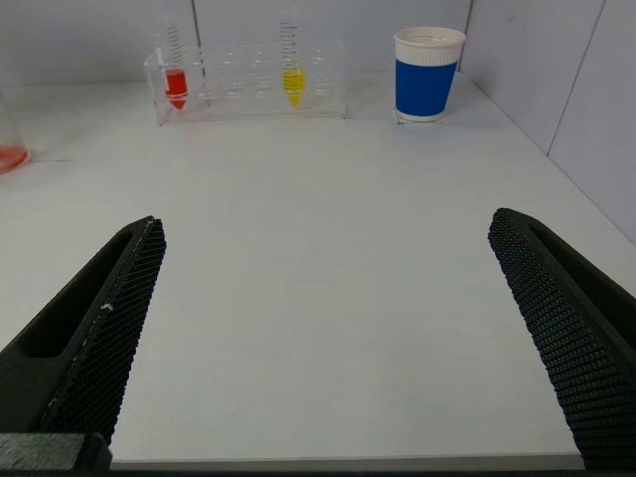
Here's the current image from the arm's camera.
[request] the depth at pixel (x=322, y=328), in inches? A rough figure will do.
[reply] around 11 in
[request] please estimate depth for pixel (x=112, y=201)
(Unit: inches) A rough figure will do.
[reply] around 16 in
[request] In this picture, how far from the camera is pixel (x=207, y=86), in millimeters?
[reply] around 628 mm
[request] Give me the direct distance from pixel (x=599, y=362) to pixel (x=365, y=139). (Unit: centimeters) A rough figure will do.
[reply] around 43 cm
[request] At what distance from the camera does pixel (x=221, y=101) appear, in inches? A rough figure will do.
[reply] around 21 in
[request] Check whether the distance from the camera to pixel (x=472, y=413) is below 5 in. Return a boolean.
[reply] false
